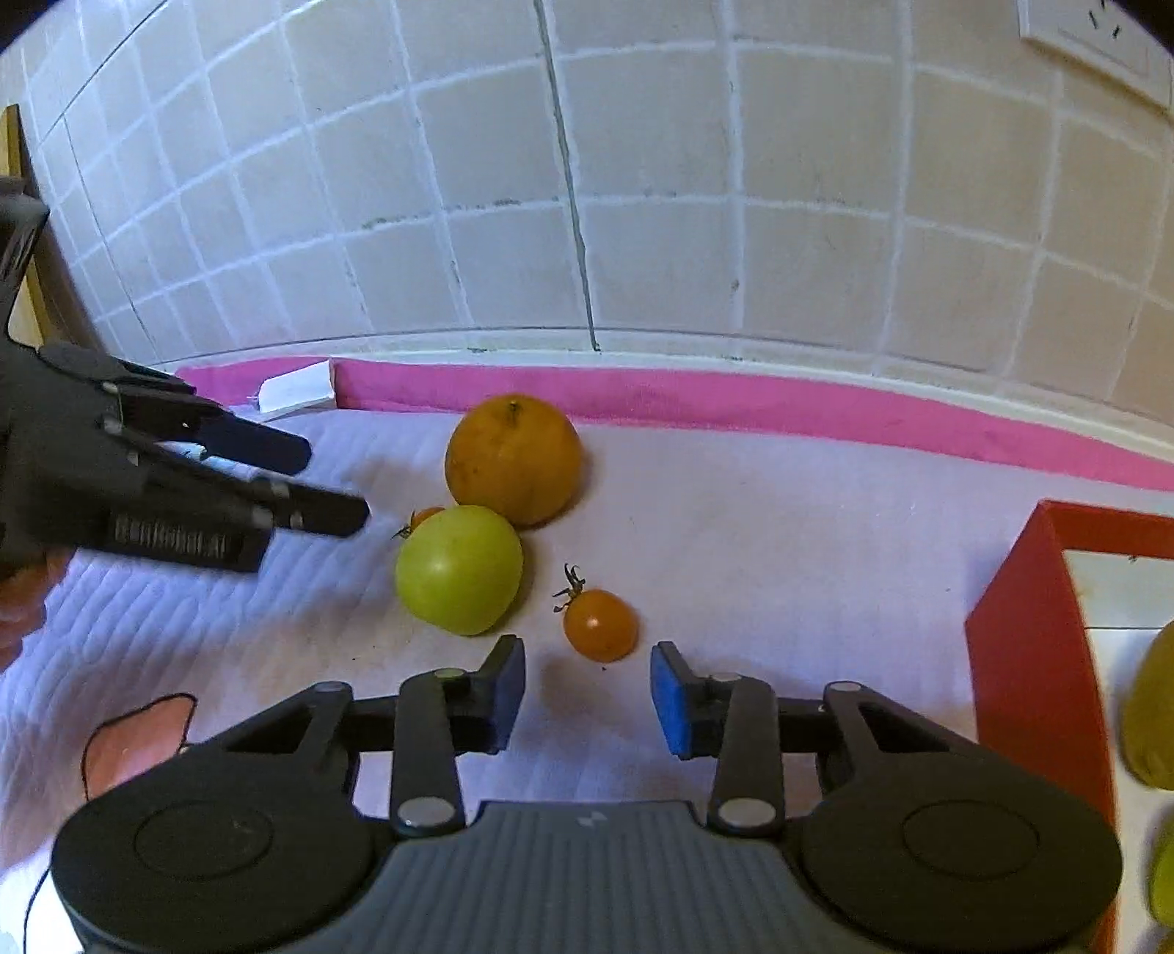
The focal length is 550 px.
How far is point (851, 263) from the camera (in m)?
0.215
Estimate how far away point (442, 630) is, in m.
0.207
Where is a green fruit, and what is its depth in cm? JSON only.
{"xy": [458, 568], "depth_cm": 18.5}
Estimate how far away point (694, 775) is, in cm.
15.8
